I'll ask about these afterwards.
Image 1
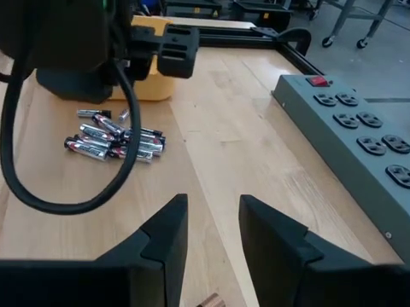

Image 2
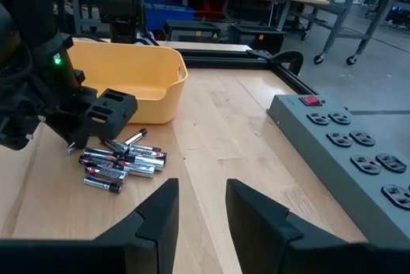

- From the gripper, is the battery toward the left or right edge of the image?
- Left.
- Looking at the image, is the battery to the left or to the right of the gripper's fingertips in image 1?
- Left.
